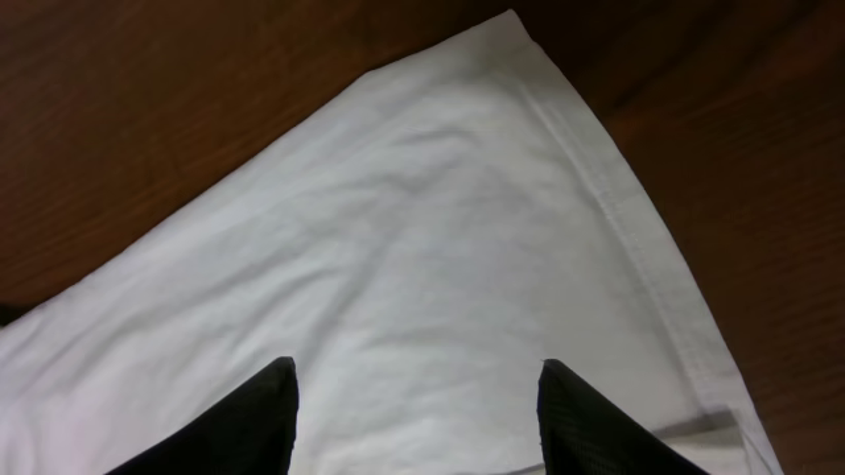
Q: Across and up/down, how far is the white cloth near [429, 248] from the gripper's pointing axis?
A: Move the gripper 0.2 inches to the right and 1.1 inches down.
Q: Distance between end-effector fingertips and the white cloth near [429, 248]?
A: Estimated at 5.1 inches.
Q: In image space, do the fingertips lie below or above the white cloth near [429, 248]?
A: In the 2D image, the fingertips are below the white cloth near [429, 248].
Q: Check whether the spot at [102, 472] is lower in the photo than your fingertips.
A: Yes.
